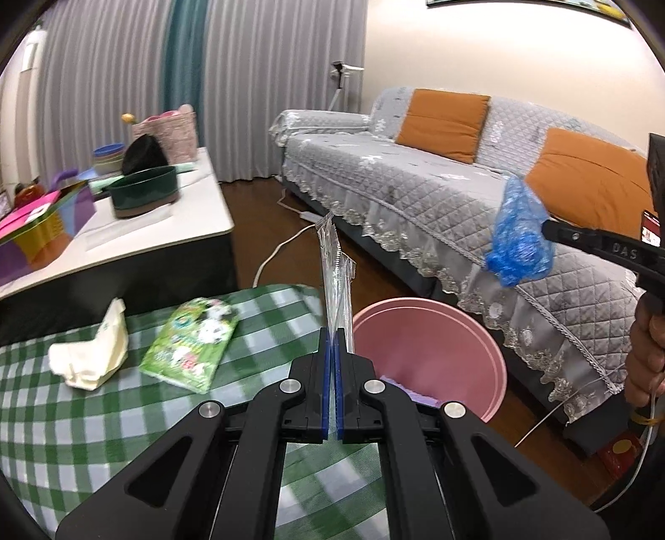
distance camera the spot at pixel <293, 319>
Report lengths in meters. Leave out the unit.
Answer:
0.320
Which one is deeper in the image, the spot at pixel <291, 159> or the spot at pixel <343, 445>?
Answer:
spot at pixel <291, 159>
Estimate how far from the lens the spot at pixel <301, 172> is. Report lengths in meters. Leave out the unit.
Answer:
1.360
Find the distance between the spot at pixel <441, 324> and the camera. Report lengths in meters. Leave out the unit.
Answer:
0.417
